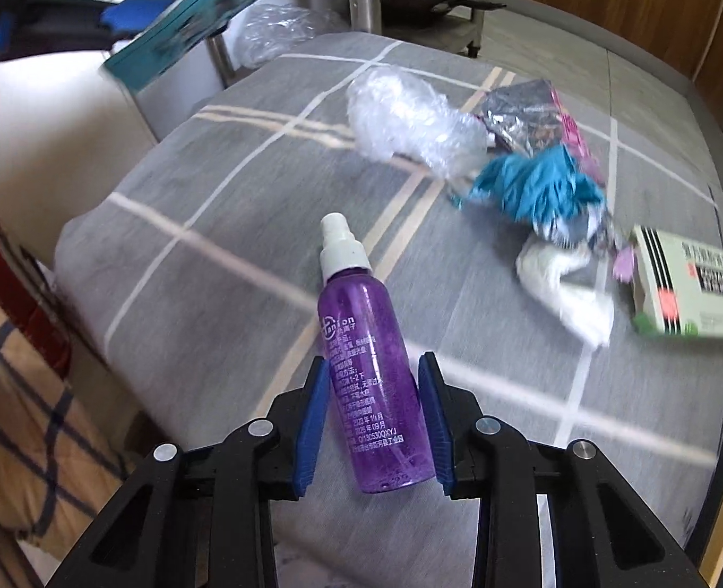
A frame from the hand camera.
I'd like the distance from the camera to the spot at pixel (407, 417). Answer in a sentence.
=> By my estimate, the spot at pixel (407, 417) is 4.3 inches from the camera.
Say how far the spot at pixel (540, 91) is from the spot at pixel (493, 220). Reply in plain English.
=> Straight-line distance, the spot at pixel (540, 91) to the spot at pixel (493, 220): 3.8 inches.
Guess how far the spot at pixel (504, 59) is from the lens. Answer in a sentence.
=> The z-distance from the camera to the spot at pixel (504, 59) is 27.2 inches.
Tell me: the spot at pixel (163, 197) or the spot at pixel (493, 220), which is nearer the camera? Answer in a sentence.
=> Comparing the spot at pixel (163, 197) with the spot at pixel (493, 220), the nearer to the camera is the spot at pixel (493, 220).
Roughly how much farther back than the spot at pixel (208, 458) is the spot at pixel (540, 91)? Answer in a sentence.
=> Relative to the spot at pixel (208, 458), the spot at pixel (540, 91) is further back by 3.4 inches.
Say how far the spot at pixel (504, 59) is from the spot at pixel (208, 458). Answer in a sentence.
=> The real-world distance between the spot at pixel (504, 59) and the spot at pixel (208, 458) is approximately 41.1 inches.
Please report the distance between the lens and the spot at pixel (240, 463). Answer in a sentence.
=> In camera coordinates, the spot at pixel (240, 463) has a depth of 2.6 inches.
